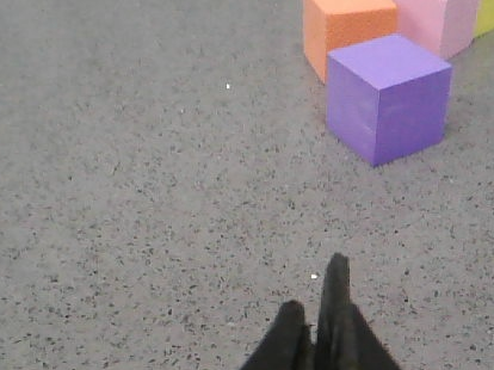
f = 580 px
[request] If a curtain were drawn across the photo starting from the right edge, would the purple cube at (389, 99) be hidden before the centre is? Format: JSON
[reply] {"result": "yes"}
[request] Would someone who claims the purple cube at (389, 99) lies left of the image centre be mistaken? Format: JSON
[reply] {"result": "yes"}
